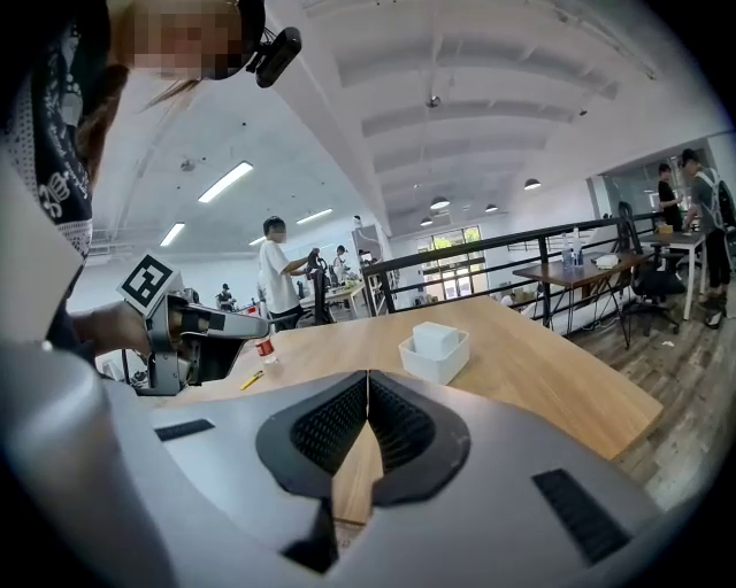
Which has more distance from the camera: the spot at pixel (280, 265) or the spot at pixel (280, 183)? the spot at pixel (280, 183)
Checking: how far is the spot at pixel (237, 208) from my camera right now (m)? approx. 4.07 m
From the camera, how far is the spot at pixel (262, 376) (m)? approx. 0.50 m
nearer the camera? the spot at pixel (468, 379) or the spot at pixel (288, 368) the spot at pixel (468, 379)
Measure the straight-line distance from the spot at pixel (468, 379) to the spot at pixel (288, 368). In m, please. approx. 0.53 m
